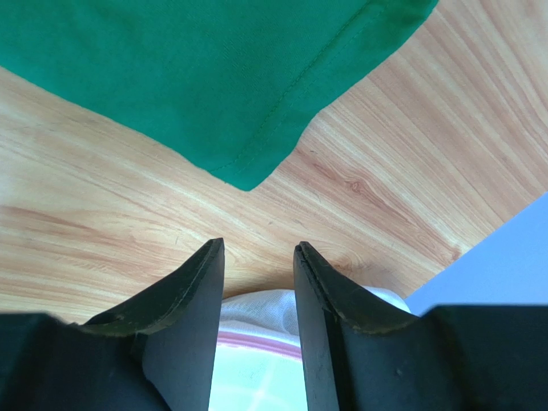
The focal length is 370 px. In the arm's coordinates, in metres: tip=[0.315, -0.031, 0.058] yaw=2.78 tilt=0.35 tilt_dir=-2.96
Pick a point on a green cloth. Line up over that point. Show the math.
Green cloth: at (214, 73)
Where the gripper would land: (232, 185)
Offset right in the image ≈ -0.004 m
Offset up in the image ≈ 0.057 m
Image right, in the arm's axes = (cos(yaw), sin(yaw)) = (cos(2.78), sin(2.78)) = (-0.935, 0.354)
Image up, in the arm's axes = (-sin(yaw), cos(yaw)) = (-0.354, -0.935)
Move = offset right × image right + offset up × image up = -0.004 × (-0.935, 0.354) + 0.057 × (-0.354, -0.935) = (-0.016, -0.055) m
New position = tip + move = (0.315, -0.031) + (-0.016, -0.055) = (0.299, -0.086) m
Length of the move = √((-0.016)² + (-0.055)²) = 0.057 m
Lined up before the move (within 0.02 m)? 0.057 ≥ 0.02, so no
